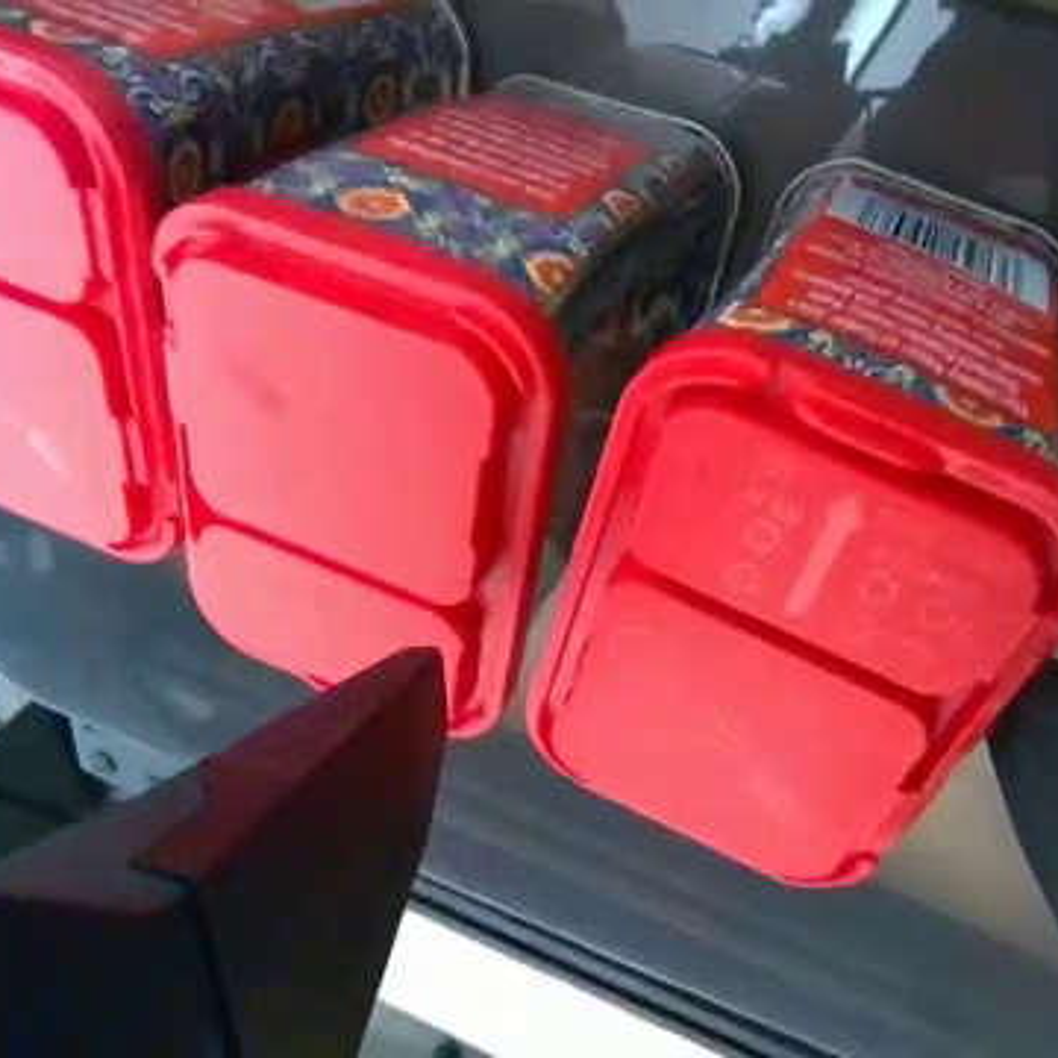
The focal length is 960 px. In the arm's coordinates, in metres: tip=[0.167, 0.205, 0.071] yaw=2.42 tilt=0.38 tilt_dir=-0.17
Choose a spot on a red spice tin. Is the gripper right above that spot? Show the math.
Red spice tin: pixel (827, 589)
Spot straight below the gripper: (716, 705)
Offset right in the image ≈ 0.011 m
Offset up in the image ≈ 0.023 m
Image right, in the arm's axes = (cos(yaw), sin(yaw)) = (cos(2.42), sin(2.42)) = (-0.751, 0.661)
Image up, in the arm's axes = (-sin(yaw), cos(yaw)) = (-0.661, -0.751)
Move = offset right × image right + offset up × image up = 0.011 × (-0.751, 0.661) + 0.023 × (-0.661, -0.751) = (-0.023, -0.010) m
Goal = tip + move = (0.167, 0.205) + (-0.023, -0.010) = (0.144, 0.195) m
Length of the move = √((-0.023)² + (-0.010)²) = 0.025 m
Lined up (within 0.02 m)? 0.025 ≥ 0.02, so no
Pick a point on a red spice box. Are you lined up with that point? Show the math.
Red spice box: pixel (427, 292)
Spot straight below the gripper: (716, 705)
Offset right in the image ≈ -0.028 m
Offset up in the image ≈ 0.047 m
Image right, in the arm's axes = (cos(yaw), sin(yaw)) = (cos(2.42), sin(2.42)) = (-0.751, 0.661)
Image up, in the arm's axes = (-sin(yaw), cos(yaw)) = (-0.661, -0.751)
Move = offset right × image right + offset up × image up = -0.028 × (-0.751, 0.661) + 0.047 × (-0.661, -0.751) = (-0.010, -0.054) m
Goal = tip + move = (0.167, 0.205) + (-0.010, -0.054) = (0.157, 0.151) m
Length of the move = √((-0.010)² + (-0.054)²) = 0.055 m
Lined up (within 0.02 m)? 0.055 ≥ 0.02, so no
